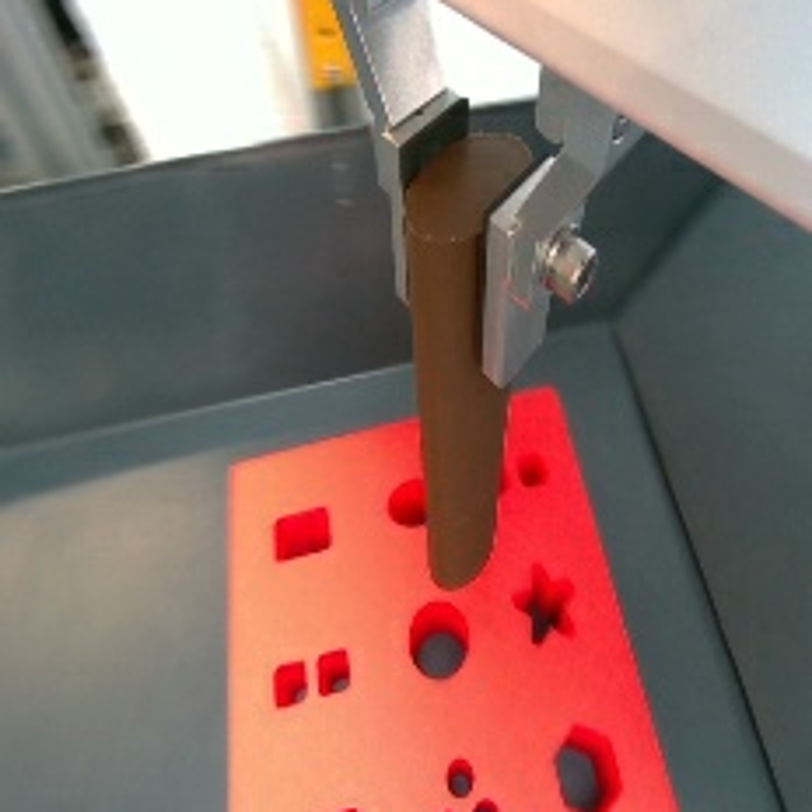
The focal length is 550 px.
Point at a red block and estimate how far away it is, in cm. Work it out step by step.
Location: (502, 719)
Edges: (232, 630), (624, 630)
Apparent size = 624 − 232 = 392 px
Physical size ≈ 22.8 cm
Depth = focal length × physical size / apparent size = 550 × 22.8 / 392 = 32.0 cm
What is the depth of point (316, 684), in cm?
30.6
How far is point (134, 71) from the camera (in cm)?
41.7
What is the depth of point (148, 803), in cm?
32.6
